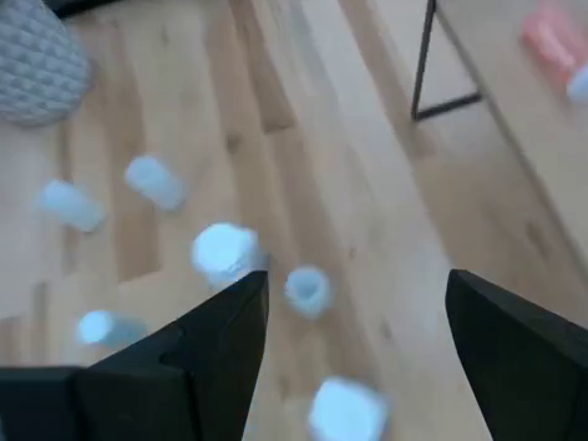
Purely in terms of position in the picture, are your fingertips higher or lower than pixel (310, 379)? higher
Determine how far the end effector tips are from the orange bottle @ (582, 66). 0.238m
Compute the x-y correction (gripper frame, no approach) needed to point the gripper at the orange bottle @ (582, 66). right by 0.151m and up by 0.058m
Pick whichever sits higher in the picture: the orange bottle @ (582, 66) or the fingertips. the orange bottle @ (582, 66)
